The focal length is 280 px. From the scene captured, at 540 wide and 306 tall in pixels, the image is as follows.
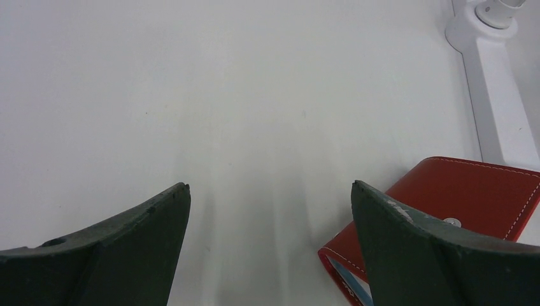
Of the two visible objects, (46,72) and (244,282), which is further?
(46,72)

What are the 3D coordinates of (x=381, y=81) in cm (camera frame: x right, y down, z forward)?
(10.1, -6.8, 25.9)

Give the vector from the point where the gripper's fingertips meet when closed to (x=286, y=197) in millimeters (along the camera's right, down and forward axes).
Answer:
(11, 13, 52)

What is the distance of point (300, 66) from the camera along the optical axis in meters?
0.263

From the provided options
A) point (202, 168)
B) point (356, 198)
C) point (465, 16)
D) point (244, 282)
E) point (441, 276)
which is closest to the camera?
point (441, 276)

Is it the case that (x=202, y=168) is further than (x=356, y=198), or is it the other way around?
(x=202, y=168)

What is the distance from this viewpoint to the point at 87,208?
0.189 m

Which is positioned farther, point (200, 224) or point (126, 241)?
point (200, 224)

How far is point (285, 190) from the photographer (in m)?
0.203

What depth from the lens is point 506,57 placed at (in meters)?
0.259

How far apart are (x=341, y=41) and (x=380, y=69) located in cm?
5.1

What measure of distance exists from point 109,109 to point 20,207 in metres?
0.091

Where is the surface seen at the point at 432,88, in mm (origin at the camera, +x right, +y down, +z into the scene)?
(149, -62, 259)

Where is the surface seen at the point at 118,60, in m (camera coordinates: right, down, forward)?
(-0.145, -0.086, 0.254)

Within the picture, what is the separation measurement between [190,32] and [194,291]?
23.6 cm

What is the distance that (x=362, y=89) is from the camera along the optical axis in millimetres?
254

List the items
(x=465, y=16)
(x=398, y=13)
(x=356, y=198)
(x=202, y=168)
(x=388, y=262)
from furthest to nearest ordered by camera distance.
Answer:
(x=398, y=13), (x=465, y=16), (x=202, y=168), (x=356, y=198), (x=388, y=262)

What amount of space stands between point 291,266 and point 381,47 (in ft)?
0.763

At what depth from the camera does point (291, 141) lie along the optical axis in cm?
22.3

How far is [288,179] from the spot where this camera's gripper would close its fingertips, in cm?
6.0

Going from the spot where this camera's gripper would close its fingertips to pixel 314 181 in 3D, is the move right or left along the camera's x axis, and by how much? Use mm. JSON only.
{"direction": "right", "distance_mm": 32}

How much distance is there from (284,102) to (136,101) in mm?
126

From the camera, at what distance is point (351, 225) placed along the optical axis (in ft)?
0.589

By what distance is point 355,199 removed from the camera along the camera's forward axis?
0.464 ft

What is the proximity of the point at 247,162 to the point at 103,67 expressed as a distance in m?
0.164

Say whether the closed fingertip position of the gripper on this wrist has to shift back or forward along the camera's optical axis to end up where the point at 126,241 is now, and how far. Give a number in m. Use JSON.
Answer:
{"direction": "back", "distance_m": 0.066}

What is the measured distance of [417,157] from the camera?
0.729 ft
